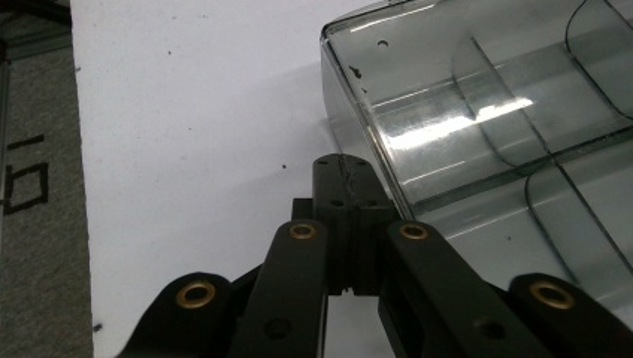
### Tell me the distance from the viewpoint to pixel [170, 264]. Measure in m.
0.130 meters

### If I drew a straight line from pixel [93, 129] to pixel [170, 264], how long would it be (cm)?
8.0 centimeters

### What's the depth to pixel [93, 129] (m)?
0.154 meters

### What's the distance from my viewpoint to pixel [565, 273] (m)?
0.106 meters

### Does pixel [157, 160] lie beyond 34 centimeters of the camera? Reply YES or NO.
NO

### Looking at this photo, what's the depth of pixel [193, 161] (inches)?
5.7 inches

